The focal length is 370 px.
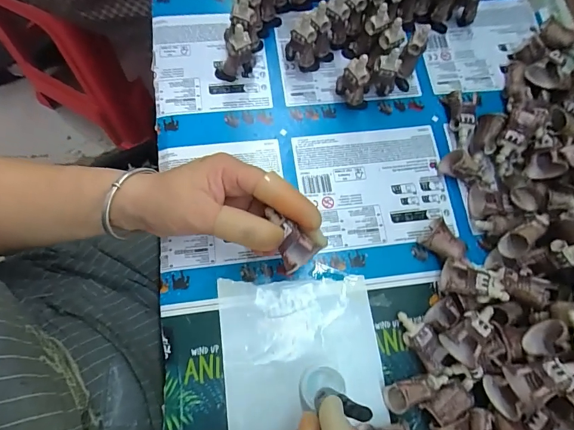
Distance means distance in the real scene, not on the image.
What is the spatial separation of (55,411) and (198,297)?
0.379 feet

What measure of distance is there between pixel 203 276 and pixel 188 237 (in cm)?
3.5

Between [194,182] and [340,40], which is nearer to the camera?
[194,182]

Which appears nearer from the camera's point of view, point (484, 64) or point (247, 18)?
point (247, 18)

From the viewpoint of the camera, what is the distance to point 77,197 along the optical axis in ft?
0.91

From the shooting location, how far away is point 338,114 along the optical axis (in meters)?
0.35

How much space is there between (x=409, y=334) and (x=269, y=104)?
0.764 feet

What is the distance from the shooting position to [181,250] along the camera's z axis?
1.012ft

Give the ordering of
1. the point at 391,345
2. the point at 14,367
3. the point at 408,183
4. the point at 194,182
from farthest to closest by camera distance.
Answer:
the point at 408,183 > the point at 391,345 > the point at 194,182 > the point at 14,367

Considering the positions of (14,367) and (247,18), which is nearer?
(14,367)

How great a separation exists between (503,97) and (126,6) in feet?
1.95

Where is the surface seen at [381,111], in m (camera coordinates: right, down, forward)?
(0.090, -0.099, 0.362)

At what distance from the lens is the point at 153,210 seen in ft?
0.86

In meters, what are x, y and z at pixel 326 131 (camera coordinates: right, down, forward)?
(0.036, -0.078, 0.349)

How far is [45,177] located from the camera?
0.28 metres

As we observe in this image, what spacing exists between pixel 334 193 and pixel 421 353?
0.479 ft

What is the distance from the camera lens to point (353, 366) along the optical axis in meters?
0.29

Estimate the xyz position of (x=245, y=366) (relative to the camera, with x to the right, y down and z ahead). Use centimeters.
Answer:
(-3.2, 11.6, 28.5)

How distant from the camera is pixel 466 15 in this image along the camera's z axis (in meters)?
0.38

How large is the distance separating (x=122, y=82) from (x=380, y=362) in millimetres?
933

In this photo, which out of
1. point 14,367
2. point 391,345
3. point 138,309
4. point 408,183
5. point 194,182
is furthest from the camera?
point 138,309

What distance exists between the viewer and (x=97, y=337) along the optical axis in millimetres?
340

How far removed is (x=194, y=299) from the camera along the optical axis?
29.8cm
